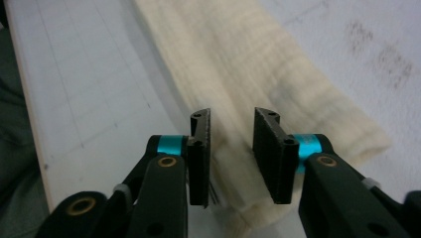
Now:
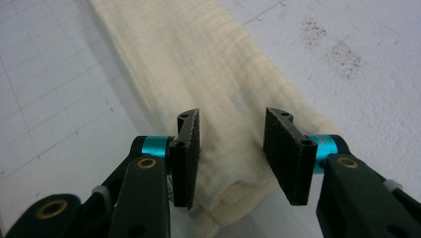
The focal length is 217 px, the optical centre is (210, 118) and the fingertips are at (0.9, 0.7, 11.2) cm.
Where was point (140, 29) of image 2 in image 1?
[182, 30]
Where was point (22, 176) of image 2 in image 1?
[68, 161]
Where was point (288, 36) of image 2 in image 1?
[330, 38]
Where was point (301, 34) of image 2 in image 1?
[344, 37]
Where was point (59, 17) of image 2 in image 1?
[103, 14]
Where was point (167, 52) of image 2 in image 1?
[207, 53]
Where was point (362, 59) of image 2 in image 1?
[414, 68]
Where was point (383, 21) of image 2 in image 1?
out of view
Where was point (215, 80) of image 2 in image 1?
[252, 78]
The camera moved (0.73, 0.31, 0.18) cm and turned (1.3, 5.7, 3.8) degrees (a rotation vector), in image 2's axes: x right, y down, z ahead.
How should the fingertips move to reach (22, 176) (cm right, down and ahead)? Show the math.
Match in image 1: (68, 161)
Lens distortion: small
With the camera's turn undone = (68, 161) rotated by (-1.3, -5.7, -3.8) degrees = (38, 180)
Disparity in x = 38 − 22 = 16 px
Pixels from centre = 38 − 210 = -172 px
Depth = (focal length × move right − pixels from centre × move ahead) ÷ disparity = (217 × 0.73 − (-172) × 0.18) ÷ 16 = (158.41 − (-30.96)) ÷ 16 = 189.37 ÷ 16 = 11.8 cm
Right of the camera = (x − centre x) × depth ÷ focal length = (22 − 210) × 11.8 ÷ 217 = -10.2 cm
Down from the camera = (y − centre y) × depth ÷ focal length = (176 − 118) × 11.8 ÷ 217 = 3.2 cm
Offset = (right, down, depth) − fingertips = (-10.2, 3.2, 11.8) − (0.9, 0.7, 11.2) = (-11.1, 2.5, 0.6) cm
If I closed now, would that point be between the fingertips? no
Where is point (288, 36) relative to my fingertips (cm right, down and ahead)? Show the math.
Match in image 1: (330, 38)
Lens distortion: small
With the camera's turn undone = (330, 38) rotated by (-1.3, -5.7, -3.8) degrees = (297, 40)
Disparity in x = 297 − 288 = 9 px, too small to triangulate
Depth ≈ 14.5 cm
Right of the camera = (x − centre x) × depth ÷ focal length = (288 − 210) × 14.5 ÷ 217 = 5.2 cm
Down from the camera = (y − centre y) × depth ÷ focal length = (36 − 118) × 14.5 ÷ 217 = -5.5 cm
Offset = (right, down, depth) − fingertips = (5.2, -5.5, 14.5) − (0.9, 0.7, 11.2) = (4.3, -6.2, 3.3) cm
If I closed now, would that point be between the fingertips? no
